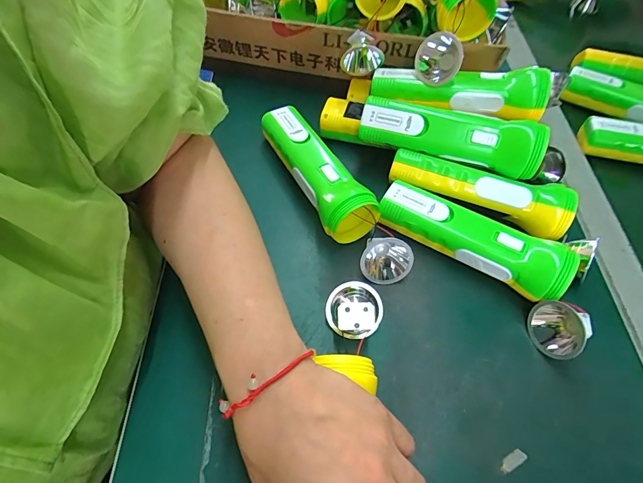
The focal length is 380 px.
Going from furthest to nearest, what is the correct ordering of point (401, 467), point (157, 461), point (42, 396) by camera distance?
point (157, 461) → point (401, 467) → point (42, 396)

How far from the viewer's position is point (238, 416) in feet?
0.647

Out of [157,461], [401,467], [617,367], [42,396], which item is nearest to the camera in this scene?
[42,396]

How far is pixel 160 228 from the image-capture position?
0.847ft

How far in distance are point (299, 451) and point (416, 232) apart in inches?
8.54

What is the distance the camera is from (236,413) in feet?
0.647

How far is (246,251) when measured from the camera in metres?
0.247

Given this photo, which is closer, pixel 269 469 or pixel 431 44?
pixel 269 469

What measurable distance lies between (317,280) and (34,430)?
8.26 inches

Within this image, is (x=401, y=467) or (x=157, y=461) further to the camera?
(x=157, y=461)

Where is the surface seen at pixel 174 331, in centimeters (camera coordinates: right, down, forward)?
(-11.9, 7.2, 30.4)

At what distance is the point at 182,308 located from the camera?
12.02 inches

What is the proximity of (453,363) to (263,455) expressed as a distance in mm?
176

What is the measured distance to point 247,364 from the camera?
201 millimetres

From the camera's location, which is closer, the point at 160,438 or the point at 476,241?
the point at 160,438

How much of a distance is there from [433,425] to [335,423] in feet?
0.381

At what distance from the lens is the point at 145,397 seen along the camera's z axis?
293 mm

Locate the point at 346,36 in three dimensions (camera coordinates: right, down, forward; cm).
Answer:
(2.6, -22.0, 40.5)

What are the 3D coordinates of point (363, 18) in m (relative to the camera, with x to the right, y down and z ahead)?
(0.049, -0.259, 0.440)

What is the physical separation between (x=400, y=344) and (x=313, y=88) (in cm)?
32.6

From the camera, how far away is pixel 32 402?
0.183m

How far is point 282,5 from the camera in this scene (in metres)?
0.446

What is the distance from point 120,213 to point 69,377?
8.9 centimetres
